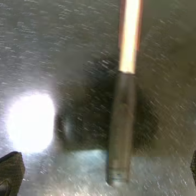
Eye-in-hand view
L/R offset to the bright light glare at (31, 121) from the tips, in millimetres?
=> Close to 56 mm to the left.
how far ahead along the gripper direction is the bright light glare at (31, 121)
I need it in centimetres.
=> About 3.3 cm.
